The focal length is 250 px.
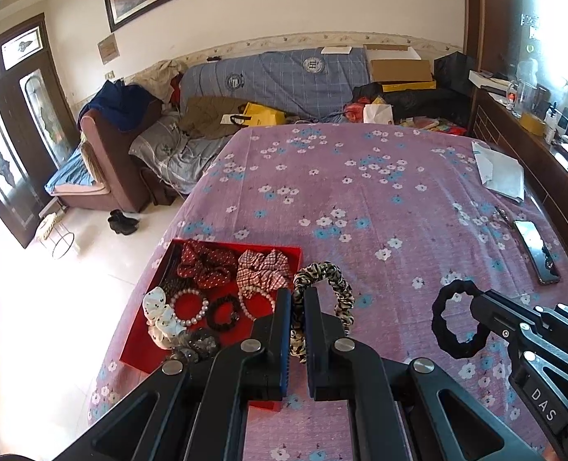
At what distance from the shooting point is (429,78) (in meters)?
1.015

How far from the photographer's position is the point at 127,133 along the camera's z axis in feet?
4.827

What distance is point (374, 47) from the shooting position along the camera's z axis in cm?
130.4

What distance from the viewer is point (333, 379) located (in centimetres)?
6.8

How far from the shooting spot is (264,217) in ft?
1.590

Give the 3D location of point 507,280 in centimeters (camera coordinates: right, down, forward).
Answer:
(38.6, 8.8, 30.6)

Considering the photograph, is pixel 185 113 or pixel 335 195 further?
pixel 185 113

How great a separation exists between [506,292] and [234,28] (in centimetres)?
221.1

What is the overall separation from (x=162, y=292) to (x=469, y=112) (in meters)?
1.641

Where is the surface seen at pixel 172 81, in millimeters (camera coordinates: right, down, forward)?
(-938, -1226, 1687)

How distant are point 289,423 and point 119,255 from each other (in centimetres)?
179.4

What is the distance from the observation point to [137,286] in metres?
0.404

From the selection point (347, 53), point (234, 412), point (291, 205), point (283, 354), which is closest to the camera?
point (234, 412)

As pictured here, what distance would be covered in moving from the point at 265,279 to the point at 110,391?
1.037 feet

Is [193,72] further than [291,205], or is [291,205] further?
[193,72]

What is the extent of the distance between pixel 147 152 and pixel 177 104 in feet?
1.866

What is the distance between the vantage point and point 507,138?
2.140 ft

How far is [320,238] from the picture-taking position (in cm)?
43.2

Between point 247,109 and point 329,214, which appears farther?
point 247,109

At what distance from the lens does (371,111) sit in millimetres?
1104

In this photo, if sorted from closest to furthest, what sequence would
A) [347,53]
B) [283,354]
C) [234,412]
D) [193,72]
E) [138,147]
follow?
1. [234,412]
2. [283,354]
3. [347,53]
4. [138,147]
5. [193,72]

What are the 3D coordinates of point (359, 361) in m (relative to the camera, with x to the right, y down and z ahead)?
(0.023, 0.042, 0.071)

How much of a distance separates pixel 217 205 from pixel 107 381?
40.8cm
